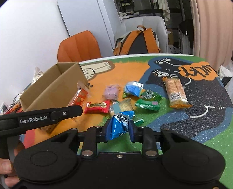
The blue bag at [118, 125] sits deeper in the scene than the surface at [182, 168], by 9.1 cm.
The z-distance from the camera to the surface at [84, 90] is 19.2 cm.
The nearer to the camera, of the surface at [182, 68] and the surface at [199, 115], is the surface at [199, 115].
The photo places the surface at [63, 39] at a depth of 103.5 cm.
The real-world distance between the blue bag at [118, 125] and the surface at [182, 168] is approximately 9.6 cm.
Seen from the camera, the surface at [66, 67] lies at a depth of 34.2 cm.
